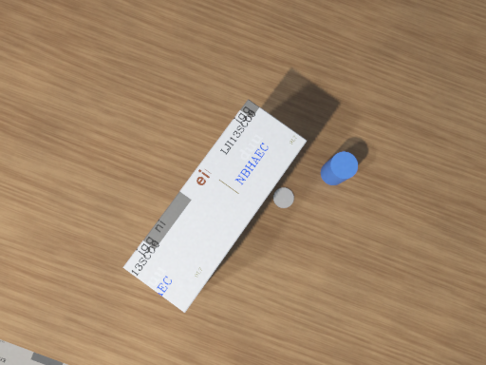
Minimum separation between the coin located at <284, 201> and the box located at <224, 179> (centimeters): 0.5
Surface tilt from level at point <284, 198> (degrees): 0
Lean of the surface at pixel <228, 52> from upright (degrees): 90
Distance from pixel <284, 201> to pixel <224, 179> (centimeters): 12.6
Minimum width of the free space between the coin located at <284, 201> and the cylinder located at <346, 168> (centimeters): 3.4
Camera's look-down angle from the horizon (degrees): 81
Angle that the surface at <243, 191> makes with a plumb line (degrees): 90
